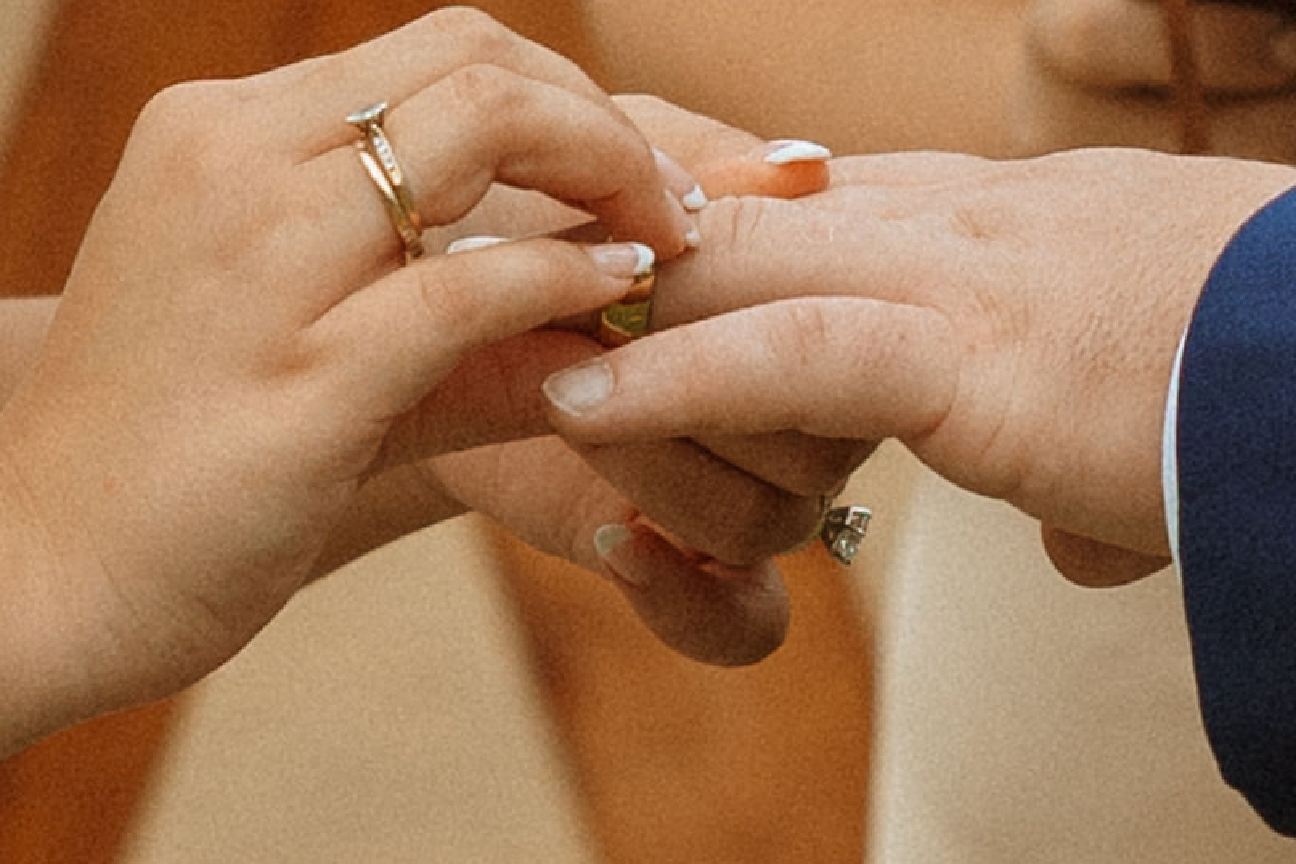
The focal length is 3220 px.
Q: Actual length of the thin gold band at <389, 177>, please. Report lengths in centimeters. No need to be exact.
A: Approximately 2 cm.
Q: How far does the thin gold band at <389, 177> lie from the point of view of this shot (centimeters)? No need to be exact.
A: Approximately 45 cm.
